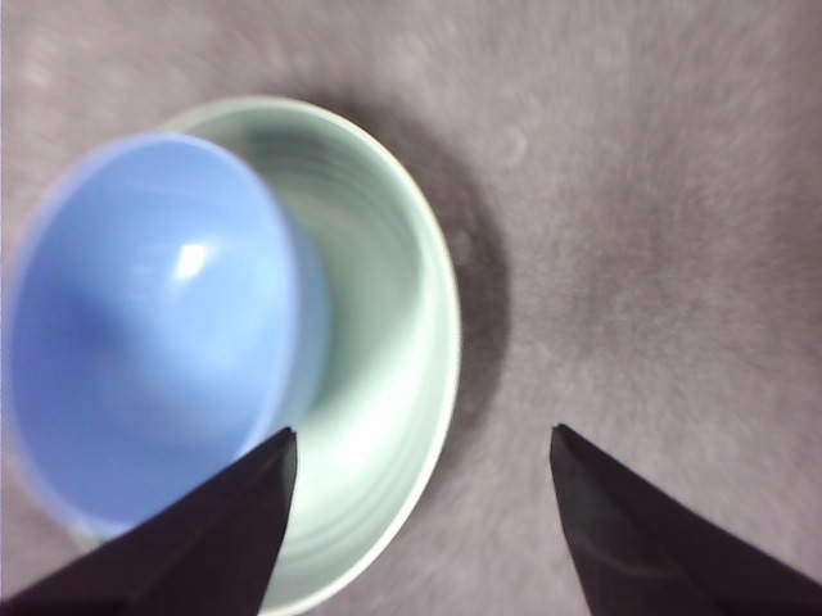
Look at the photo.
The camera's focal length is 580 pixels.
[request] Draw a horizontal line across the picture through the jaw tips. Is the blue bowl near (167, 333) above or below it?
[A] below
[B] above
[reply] B
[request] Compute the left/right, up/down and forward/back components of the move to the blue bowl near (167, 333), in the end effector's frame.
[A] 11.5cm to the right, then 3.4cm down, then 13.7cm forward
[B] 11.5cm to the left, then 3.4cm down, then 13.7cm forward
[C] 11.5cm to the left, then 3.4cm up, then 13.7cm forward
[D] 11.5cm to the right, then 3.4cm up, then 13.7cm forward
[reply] B
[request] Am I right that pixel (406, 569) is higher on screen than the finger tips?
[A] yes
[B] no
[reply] B
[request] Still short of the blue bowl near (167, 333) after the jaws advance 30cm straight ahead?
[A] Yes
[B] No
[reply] B
